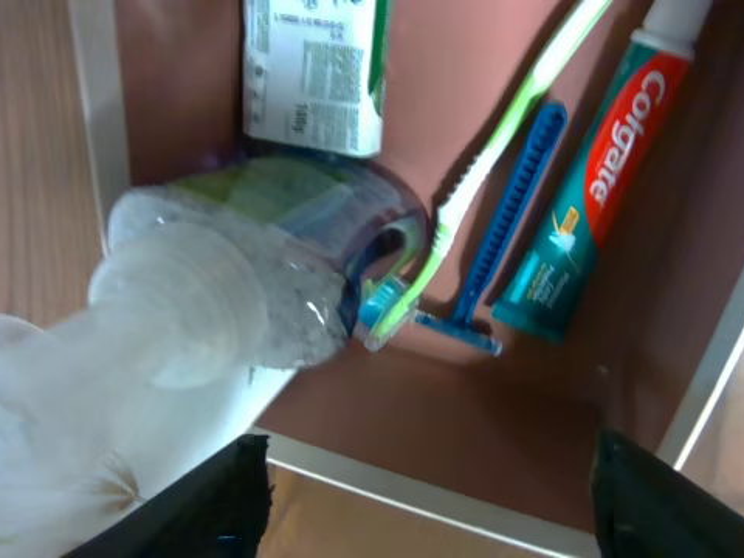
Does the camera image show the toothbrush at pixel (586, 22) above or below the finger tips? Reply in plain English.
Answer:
The toothbrush at pixel (586, 22) appears above the finger tips in the camera image.
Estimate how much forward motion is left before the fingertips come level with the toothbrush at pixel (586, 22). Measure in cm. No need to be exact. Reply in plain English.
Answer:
The forward offset of the toothbrush at pixel (586, 22) from the gripper's fingertips along the tool axis is 13 cm.
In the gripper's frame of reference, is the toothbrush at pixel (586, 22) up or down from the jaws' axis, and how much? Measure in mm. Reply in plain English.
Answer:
The TCP, moving up or down in the gripper's frame to center on the toothbrush at pixel (586, 22), needs to go 76 mm up.
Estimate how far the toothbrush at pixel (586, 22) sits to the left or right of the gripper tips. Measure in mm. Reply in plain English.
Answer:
The arm's lateral step to align the jaws with the toothbrush at pixel (586, 22) is 59 mm right.
